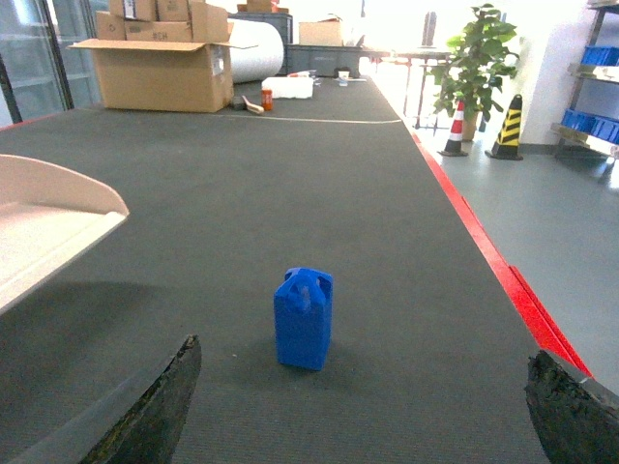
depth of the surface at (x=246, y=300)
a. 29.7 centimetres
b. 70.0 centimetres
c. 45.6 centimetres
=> c
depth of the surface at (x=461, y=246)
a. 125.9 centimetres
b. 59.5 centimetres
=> b
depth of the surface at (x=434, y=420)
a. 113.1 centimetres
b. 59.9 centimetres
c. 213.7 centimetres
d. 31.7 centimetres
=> d
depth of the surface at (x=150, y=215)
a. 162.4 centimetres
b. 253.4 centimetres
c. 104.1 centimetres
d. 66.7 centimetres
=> d
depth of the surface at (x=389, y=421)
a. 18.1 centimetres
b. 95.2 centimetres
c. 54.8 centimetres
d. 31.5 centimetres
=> d
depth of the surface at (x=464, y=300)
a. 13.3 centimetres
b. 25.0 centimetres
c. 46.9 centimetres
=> c
